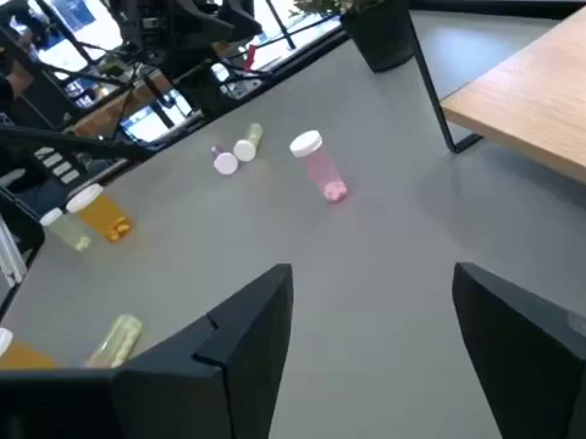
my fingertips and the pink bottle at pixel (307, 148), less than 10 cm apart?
No
